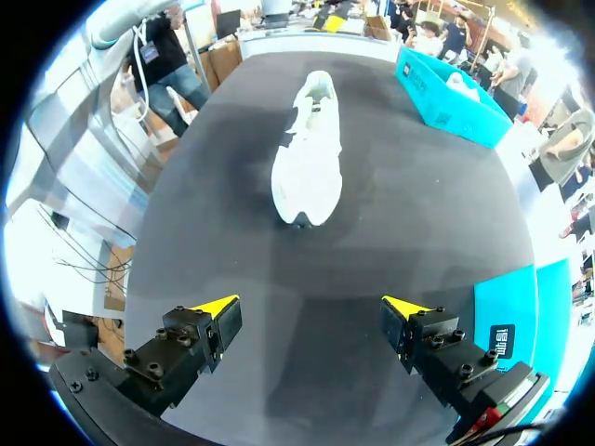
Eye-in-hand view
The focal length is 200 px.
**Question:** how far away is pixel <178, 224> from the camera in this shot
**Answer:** 29 centimetres

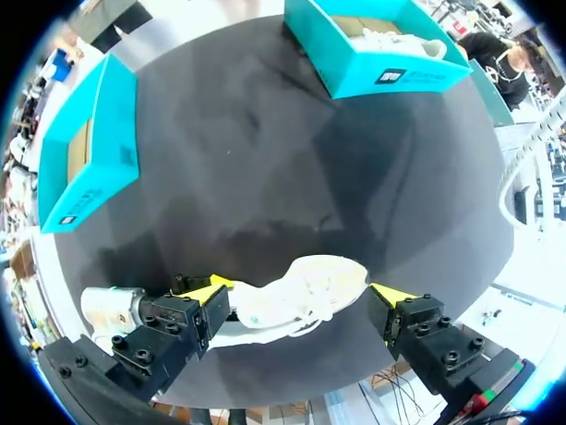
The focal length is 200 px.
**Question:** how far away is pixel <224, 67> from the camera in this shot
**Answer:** 31 centimetres

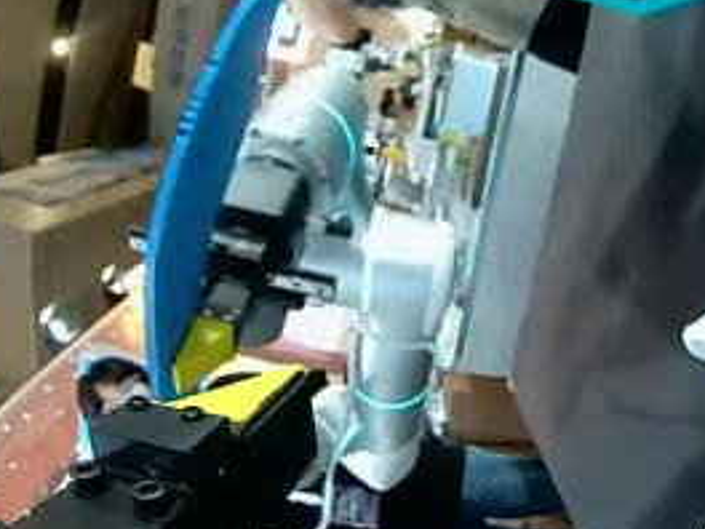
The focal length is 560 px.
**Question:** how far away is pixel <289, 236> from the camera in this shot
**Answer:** 34 centimetres

